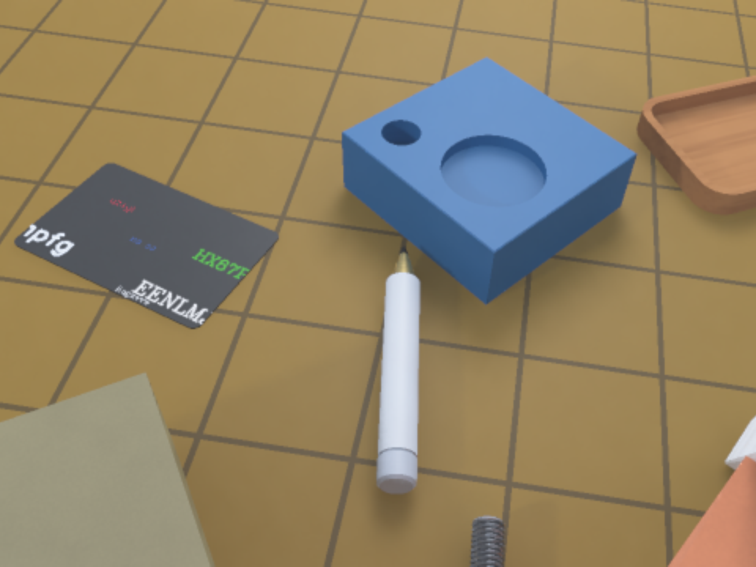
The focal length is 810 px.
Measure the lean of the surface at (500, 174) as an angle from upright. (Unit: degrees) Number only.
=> 90
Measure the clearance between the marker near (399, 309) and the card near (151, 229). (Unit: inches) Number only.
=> 2
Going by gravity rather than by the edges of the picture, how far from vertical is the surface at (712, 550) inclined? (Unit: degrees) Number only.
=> 90
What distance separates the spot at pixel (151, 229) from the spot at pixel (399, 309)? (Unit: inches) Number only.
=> 4
